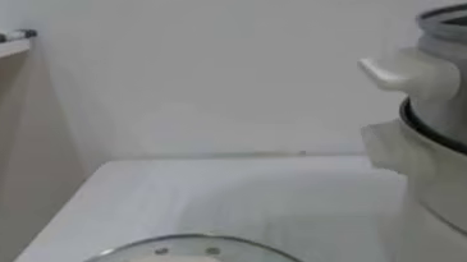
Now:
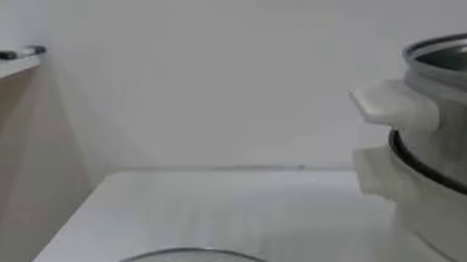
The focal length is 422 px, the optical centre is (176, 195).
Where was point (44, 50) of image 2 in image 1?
[34, 34]
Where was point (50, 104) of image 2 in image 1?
[42, 90]
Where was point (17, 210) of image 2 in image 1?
[9, 202]
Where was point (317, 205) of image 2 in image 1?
[320, 190]
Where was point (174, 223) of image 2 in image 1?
[172, 210]
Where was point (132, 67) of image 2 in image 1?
[126, 50]
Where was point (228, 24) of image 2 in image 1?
[226, 5]
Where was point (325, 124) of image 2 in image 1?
[327, 108]
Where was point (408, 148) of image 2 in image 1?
[423, 120]
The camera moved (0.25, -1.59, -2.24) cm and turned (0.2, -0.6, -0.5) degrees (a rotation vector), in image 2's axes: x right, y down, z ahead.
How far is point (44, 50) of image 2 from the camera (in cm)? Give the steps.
Match in image 1: (34, 34)
Lens distortion: small
Corrected for the turn = (34, 34) rotated by (-0.2, 0.6, 0.5) degrees = (40, 35)
Shift in y = 35 - 50 = -15 px
Pixels from centre = 35 - 195 = -160 px
Depth = (focal length × move down - pixels from centre × move ahead) / shift = (422 × (-1.59) - (-160) × (-2.24)) / (-15) = (-670.98 - 358.4) / (-15) = -1029.38 / (-15) = 68.6 cm
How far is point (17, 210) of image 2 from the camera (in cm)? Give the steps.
Match in image 1: (9, 202)
Lens distortion: small
Corrected for the turn = (9, 202) rotated by (-0.2, 0.6, 0.5) degrees = (14, 202)
Shift in y = 202 - 210 = -8 px, too small to triangulate
Estimated depth ≈ 83.3 cm
